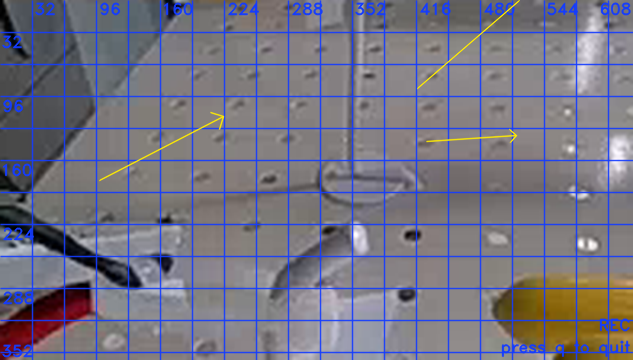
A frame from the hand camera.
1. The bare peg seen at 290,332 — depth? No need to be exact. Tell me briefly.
That's 10 cm.
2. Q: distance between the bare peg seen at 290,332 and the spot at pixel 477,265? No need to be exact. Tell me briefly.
Somewhere around 14 cm.
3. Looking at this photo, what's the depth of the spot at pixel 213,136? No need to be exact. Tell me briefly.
That's 30 cm.
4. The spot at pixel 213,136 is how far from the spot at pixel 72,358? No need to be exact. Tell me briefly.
13 cm
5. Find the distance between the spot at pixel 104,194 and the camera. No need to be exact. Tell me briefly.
Roughly 28 cm from the viewpoint.
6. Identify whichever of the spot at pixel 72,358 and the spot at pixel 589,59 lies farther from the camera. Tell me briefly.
That's the spot at pixel 589,59.
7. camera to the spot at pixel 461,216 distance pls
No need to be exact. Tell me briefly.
It's 25 cm away.
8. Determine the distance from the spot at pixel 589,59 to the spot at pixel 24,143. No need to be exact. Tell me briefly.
I get 58 cm.
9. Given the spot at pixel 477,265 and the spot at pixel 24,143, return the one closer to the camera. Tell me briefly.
It's the spot at pixel 477,265.
